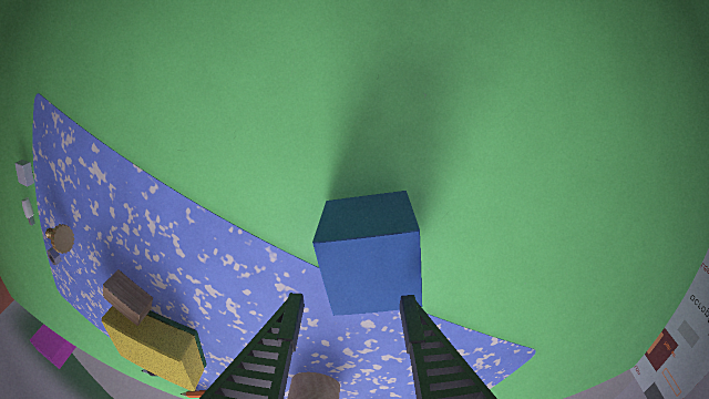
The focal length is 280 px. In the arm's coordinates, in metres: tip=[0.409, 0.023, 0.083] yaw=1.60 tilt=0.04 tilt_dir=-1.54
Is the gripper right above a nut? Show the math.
Nut: at (53, 256)
Spot straight below the gripper: (352, 291)
Gap right in the image: about -0.355 m
Gap up in the image: about -0.058 m (measured parallel to the ground, though from here the point appears above the landing spot)
Image right, in the arm's axes = (cos(yaw), sin(yaw)) = (cos(1.60), sin(1.60)) = (-0.029, 1.000)
Image up, in the arm's axes = (-sin(yaw), cos(yaw)) = (-1.000, -0.029)
Move = gap right * image right + gap up * image up = -0.355 * (-0.029, 1.000) + (-0.058) * (-1.000, -0.029) = (0.068, -0.353) m
New position = tip + move = (0.409, 0.023) + (0.068, -0.353) = (0.477, -0.330) m
Length of the move = sqrt(0.068^2 + (-0.353)^2) = 0.359 m
Lined up (within 0.02 m)? 0.359 >= 0.02, so no
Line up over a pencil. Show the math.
Pencil: at (193, 394)
Spot straight below the gripper: (352, 291)
Gap right in the image: about -0.208 m
Gap up in the image: about -0.257 m
Image right, in the arm's axes = (cos(yaw), sin(yaw)) = (cos(1.60), sin(1.60)) = (-0.029, 1.000)
Image up, in the arm's axes = (-sin(yaw), cos(yaw)) = (-1.000, -0.029)
Move = gap right * image right + gap up * image up = -0.208 * (-0.029, 1.000) + (-0.257) * (-1.000, -0.029) = (0.263, -0.201) m
New position = tip + move = (0.409, 0.023) + (0.263, -0.201) = (0.672, -0.178) m
Length of the move = sqrt(0.263^2 + (-0.201)^2) = 0.331 m
Lined up before moving (within 0.02 m)? 0.331 >= 0.02, so no
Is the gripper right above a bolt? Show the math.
Bolt: at (61, 237)
Spot straight below the gripper: (352, 291)
Gap right in the image: about -0.283 m
Gap up in the image: about -0.018 m (measured parallel to the ground, though from here the point appears above the landing spot)
Image right, in the arm's axes = (cos(yaw), sin(yaw)) = (cos(1.60), sin(1.60)) = (-0.029, 1.000)
Image up, in the arm's axes = (-sin(yaw), cos(yaw)) = (-1.000, -0.029)
Move = gap right * image right + gap up * image up = -0.283 * (-0.029, 1.000) + (-0.018) * (-1.000, -0.029) = (0.026, -0.282) m
New position = tip + move = (0.409, 0.023) + (0.026, -0.282) = (0.435, -0.259) m
Length of the move = sqrt(0.026^2 + (-0.282)^2) = 0.283 m
Lined up (within 0.02 m)? 0.283 >= 0.02, so no
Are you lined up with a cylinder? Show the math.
Cylinder: at (314, 387)
Spot straight below the gripper: (352, 291)
Gap right in the image: about -0.032 m
Gap up in the image: about -0.147 m
Image right, in the arm's axes = (cos(yaw), sin(yaw)) = (cos(1.60), sin(1.60)) = (-0.029, 1.000)
Image up, in the arm's axes = (-sin(yaw), cos(yaw)) = (-1.000, -0.029)
Move = gap right * image right + gap up * image up = -0.032 * (-0.029, 1.000) + (-0.147) * (-1.000, -0.029) = (0.148, -0.028) m
New position = tip + move = (0.409, 0.023) + (0.148, -0.028) = (0.557, -0.005) m
Length of the move = sqrt(0.148^2 + (-0.028)^2) = 0.151 m
Lined up (within 0.02 m)? 0.151 >= 0.02, so no
